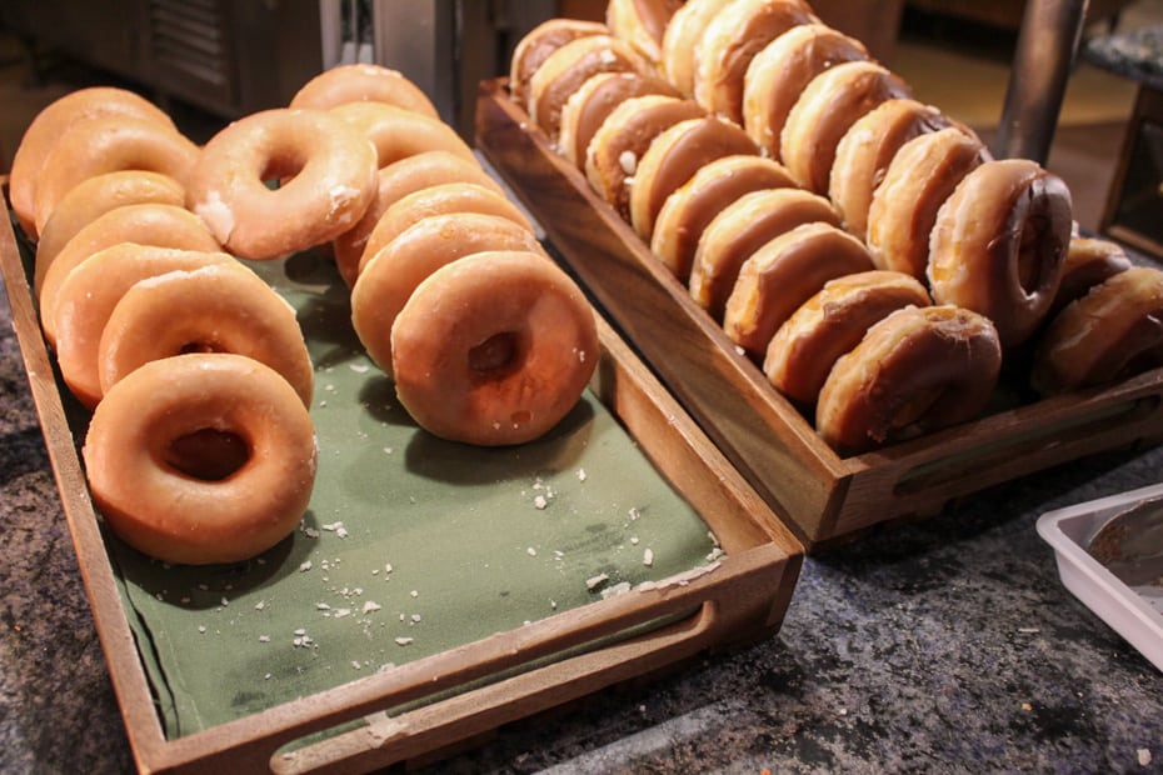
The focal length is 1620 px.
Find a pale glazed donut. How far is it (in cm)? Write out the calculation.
Pixel: (195, 489)
Edges: (85, 461), (315, 456)
Apparent size = √((315 - 85)² + (461 - 456)²) = 230 px
Actual size ≈ 9.3 cm
Distance = focal length · actual size / apparent size = 1620 · 9.3 / 230 = 65.5 cm
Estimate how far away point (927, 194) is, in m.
0.761
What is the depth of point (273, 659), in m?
0.637
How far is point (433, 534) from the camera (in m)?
0.702
